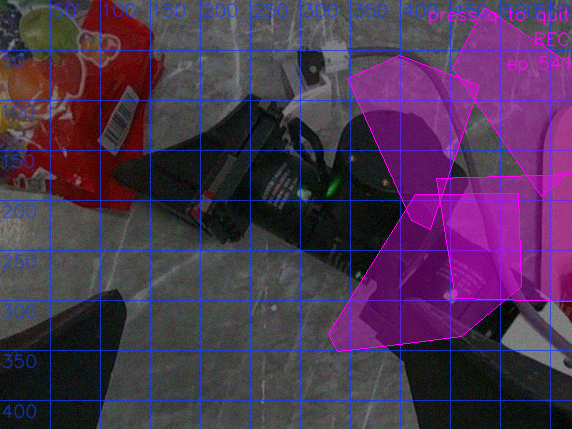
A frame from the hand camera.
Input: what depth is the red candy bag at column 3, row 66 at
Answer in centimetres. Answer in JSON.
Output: {"answer_cm": 30.9}
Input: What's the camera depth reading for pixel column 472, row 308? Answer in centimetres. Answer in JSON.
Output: {"answer_cm": 29.9}
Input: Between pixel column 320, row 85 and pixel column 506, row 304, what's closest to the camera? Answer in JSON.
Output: {"answer": "pixel column 506, row 304"}
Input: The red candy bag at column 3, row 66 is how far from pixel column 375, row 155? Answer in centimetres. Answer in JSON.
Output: {"answer_cm": 23.5}
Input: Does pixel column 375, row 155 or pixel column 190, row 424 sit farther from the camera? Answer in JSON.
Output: {"answer": "pixel column 190, row 424"}
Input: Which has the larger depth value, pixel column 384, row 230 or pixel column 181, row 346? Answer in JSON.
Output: {"answer": "pixel column 181, row 346"}
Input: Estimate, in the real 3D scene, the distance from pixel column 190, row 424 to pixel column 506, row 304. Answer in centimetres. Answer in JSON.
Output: {"answer_cm": 26.7}
